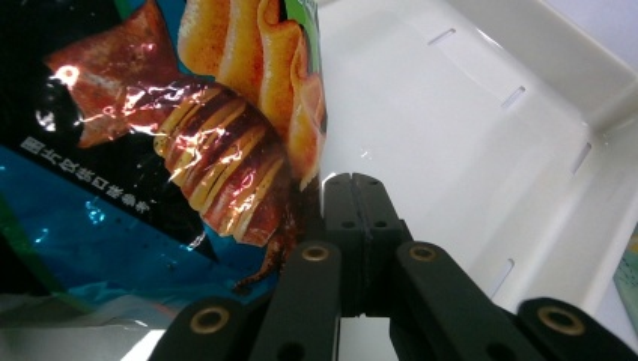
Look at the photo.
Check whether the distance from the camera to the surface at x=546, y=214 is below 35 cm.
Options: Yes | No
Yes
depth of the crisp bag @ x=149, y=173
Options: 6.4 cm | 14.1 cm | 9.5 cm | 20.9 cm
6.4 cm
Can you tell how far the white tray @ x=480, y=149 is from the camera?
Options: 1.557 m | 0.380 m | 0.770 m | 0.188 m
0.188 m
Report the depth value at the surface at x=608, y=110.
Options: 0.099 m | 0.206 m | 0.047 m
0.206 m
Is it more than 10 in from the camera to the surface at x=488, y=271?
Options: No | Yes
No
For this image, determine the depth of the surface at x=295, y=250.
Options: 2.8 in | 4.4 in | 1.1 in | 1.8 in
2.8 in
